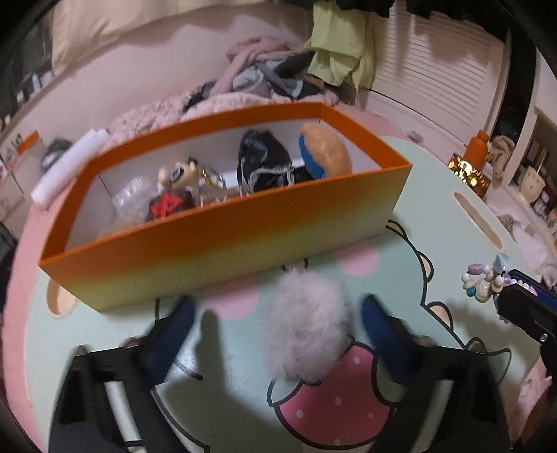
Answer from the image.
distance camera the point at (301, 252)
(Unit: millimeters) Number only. 144
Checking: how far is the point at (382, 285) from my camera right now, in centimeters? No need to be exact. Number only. 13
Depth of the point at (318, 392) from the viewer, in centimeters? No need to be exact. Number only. 10
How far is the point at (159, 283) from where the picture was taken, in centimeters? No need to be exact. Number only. 12
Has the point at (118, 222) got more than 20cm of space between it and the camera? no
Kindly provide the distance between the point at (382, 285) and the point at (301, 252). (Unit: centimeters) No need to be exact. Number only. 6
